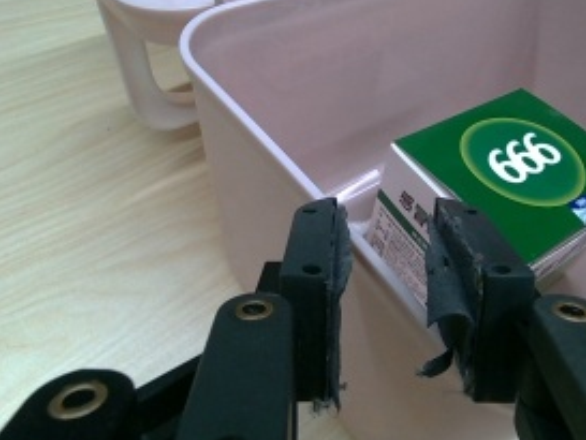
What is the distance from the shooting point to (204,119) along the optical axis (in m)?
0.156

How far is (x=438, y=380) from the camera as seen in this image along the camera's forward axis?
0.294 ft

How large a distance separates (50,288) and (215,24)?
0.156m

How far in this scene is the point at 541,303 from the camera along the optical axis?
0.224ft

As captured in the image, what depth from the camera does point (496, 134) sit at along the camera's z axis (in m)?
0.197

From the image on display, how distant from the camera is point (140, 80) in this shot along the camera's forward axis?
253mm

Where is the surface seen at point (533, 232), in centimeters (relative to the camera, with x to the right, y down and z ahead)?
(9.1, 0.5, 16.6)

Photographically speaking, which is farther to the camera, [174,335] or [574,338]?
[174,335]

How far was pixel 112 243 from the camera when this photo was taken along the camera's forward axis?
0.256 meters

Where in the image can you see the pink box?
(247, 162)

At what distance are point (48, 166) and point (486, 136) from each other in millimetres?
244

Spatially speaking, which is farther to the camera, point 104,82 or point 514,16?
point 104,82

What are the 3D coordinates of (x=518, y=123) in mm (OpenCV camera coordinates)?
(103, -44, 202)

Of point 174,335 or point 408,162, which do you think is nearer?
point 408,162

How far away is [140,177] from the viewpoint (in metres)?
0.285

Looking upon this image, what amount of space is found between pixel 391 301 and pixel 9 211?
247 millimetres

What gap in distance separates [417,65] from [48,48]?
0.274 meters

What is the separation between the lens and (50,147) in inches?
11.72
